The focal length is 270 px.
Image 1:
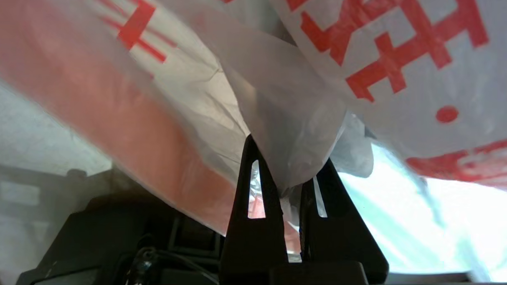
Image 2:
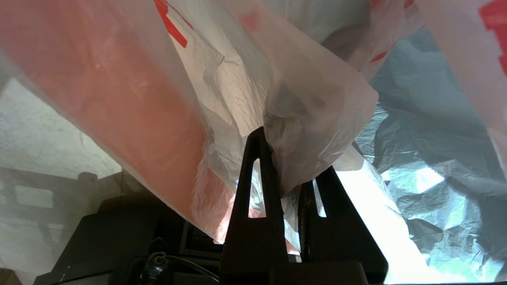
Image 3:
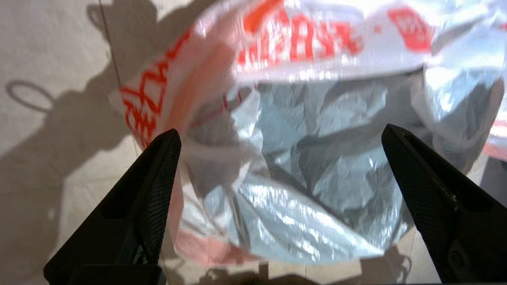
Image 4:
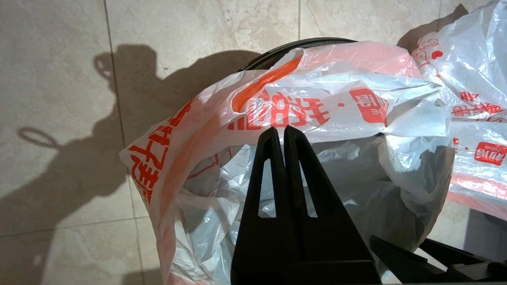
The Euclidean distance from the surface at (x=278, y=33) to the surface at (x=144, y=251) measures 18.0 inches.
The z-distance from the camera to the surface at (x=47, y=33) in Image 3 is 14.2 inches.
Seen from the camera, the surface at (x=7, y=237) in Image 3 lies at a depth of 17.2 inches.
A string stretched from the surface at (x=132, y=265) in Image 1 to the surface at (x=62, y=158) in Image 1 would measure 10.4 inches.
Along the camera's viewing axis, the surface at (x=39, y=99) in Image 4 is 15.8 inches out.
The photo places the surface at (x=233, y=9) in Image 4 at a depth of 17.4 inches.
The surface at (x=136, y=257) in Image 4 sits 19.1 inches from the camera.
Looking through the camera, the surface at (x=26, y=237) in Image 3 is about 17.5 inches away.
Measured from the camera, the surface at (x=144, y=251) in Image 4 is 19.1 inches away.
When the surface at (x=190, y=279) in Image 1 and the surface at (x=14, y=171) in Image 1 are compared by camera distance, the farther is the surface at (x=14, y=171) in Image 1.
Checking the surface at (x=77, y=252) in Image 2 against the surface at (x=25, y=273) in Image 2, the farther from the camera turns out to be the surface at (x=25, y=273) in Image 2.
